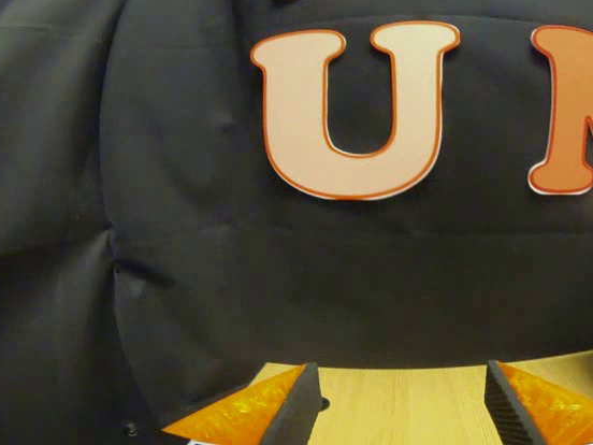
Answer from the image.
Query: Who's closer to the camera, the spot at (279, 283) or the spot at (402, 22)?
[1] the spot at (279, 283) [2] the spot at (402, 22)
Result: 2
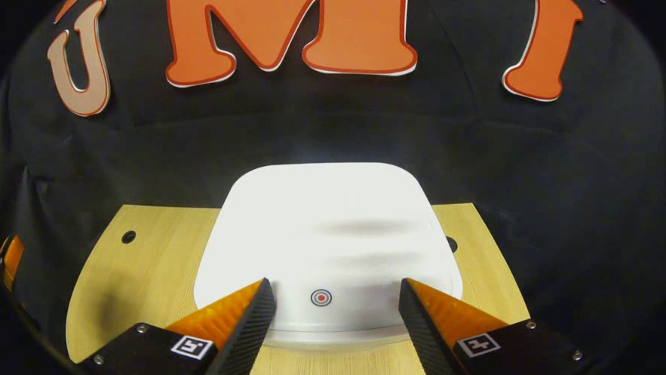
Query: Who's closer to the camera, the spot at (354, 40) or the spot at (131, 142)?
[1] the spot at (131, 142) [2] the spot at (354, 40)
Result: 2
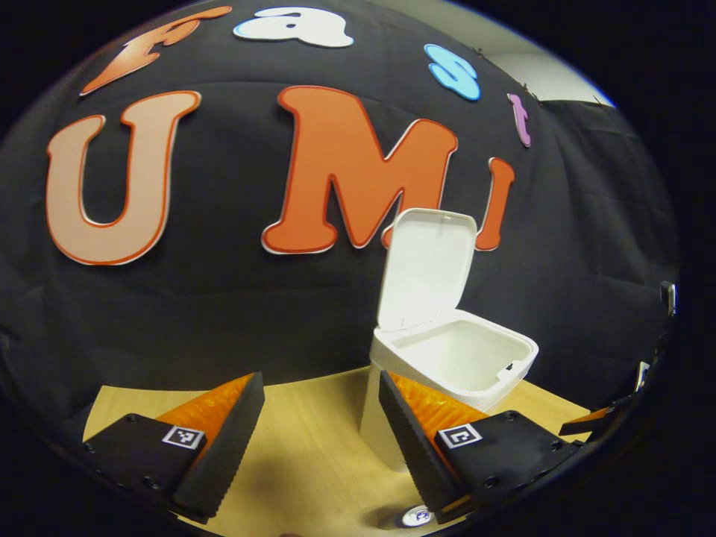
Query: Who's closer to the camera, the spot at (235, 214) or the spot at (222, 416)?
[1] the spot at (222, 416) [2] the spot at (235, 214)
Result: 1
